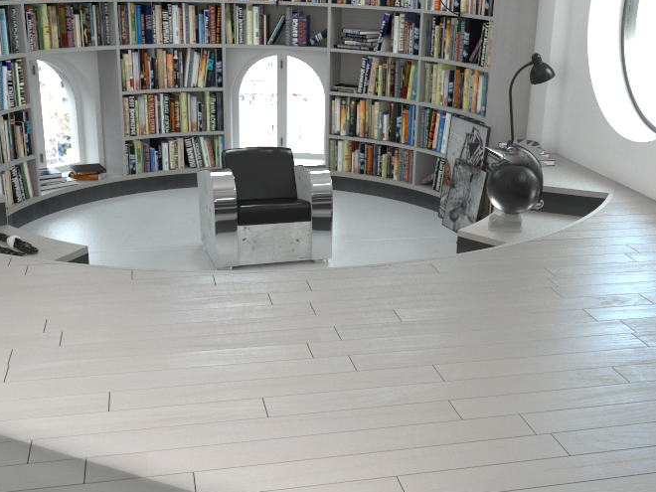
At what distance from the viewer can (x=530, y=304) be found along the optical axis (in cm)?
363

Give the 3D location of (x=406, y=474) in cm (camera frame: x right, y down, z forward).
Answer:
(21, 63, 241)

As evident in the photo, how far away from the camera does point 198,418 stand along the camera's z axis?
2692 mm

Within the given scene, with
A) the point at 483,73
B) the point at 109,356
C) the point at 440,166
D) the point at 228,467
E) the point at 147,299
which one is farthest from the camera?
the point at 440,166

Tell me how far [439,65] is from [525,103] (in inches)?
36.0

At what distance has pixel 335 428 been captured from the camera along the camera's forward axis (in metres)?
2.64

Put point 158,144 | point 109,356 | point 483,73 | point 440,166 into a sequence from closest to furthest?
point 109,356, point 483,73, point 440,166, point 158,144

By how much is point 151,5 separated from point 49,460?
5.88 metres

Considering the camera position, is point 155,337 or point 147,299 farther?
point 147,299

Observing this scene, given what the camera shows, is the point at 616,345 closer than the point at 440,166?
Yes

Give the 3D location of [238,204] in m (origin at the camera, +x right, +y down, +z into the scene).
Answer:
(-0.61, -0.28, 6.08)

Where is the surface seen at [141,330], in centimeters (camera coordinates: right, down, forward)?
(-69, 32, 332)

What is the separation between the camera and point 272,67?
32.2 m

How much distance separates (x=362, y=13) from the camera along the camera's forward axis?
26.1 ft

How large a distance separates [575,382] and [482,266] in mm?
1194

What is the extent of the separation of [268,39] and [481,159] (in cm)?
238

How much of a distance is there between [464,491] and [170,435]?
2.86 feet

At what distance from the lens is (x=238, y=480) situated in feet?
7.79

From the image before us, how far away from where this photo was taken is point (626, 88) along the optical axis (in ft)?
19.9

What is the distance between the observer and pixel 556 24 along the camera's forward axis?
20.7ft

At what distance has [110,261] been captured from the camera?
20.2 feet

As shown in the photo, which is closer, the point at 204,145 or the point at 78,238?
the point at 78,238

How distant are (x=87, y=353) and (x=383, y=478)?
4.14 ft
